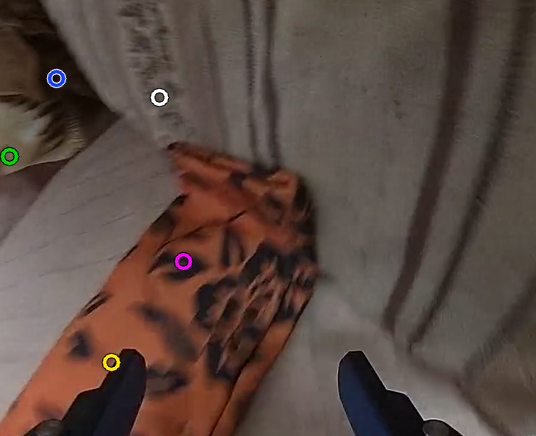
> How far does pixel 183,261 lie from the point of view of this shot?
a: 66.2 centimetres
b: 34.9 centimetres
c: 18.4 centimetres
c
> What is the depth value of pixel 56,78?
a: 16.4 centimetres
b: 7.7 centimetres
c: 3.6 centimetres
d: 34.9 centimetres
d
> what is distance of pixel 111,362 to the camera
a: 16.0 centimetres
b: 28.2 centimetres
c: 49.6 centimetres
a
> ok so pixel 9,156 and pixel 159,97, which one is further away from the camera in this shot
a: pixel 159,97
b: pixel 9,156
b
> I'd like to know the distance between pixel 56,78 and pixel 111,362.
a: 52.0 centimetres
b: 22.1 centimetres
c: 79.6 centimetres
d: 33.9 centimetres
d
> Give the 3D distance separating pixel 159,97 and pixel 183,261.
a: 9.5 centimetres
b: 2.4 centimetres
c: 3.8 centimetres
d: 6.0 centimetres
a
